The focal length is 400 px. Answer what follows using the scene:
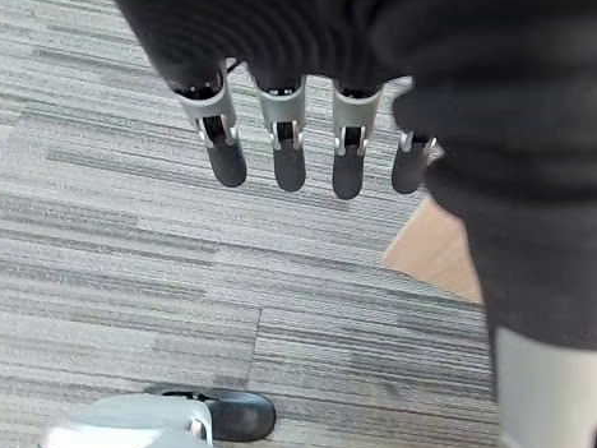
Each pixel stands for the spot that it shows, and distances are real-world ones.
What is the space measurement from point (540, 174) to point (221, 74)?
0.088 m

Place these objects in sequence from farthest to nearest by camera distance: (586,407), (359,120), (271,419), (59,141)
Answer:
(59,141) > (271,419) > (359,120) > (586,407)

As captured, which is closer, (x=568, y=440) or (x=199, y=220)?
(x=568, y=440)

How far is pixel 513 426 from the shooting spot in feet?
0.230

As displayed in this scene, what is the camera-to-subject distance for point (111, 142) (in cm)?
66.6

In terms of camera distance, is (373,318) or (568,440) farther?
(373,318)

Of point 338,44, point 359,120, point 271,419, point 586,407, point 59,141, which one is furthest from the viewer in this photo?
point 59,141

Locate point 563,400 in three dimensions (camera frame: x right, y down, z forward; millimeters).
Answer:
(43, 28, 61)

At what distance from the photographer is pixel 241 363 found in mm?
537

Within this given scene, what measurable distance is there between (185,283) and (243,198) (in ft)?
0.543

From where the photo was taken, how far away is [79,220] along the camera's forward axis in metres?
0.601

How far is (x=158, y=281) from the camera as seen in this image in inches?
22.59

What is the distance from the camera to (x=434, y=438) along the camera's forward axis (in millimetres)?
529

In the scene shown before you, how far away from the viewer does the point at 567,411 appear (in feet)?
0.200

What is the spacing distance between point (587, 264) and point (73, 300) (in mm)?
614

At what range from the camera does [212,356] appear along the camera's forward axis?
53.7 cm

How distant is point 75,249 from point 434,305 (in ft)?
1.765

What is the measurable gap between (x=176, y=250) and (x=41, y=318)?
0.645 feet

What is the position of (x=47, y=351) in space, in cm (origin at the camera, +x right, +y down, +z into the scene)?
(-32.9, 16.8, 51.3)

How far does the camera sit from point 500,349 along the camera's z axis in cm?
6.8

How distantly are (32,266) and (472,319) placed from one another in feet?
2.126

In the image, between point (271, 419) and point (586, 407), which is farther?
point (271, 419)

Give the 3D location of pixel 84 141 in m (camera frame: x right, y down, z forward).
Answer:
(-0.338, -0.128, 0.660)
